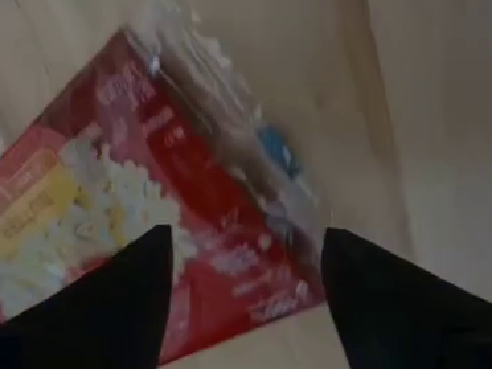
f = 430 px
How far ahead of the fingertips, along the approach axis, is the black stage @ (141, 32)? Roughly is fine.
I don't see any black stage in this image.
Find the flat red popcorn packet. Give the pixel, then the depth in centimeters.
(121, 203), 15 cm
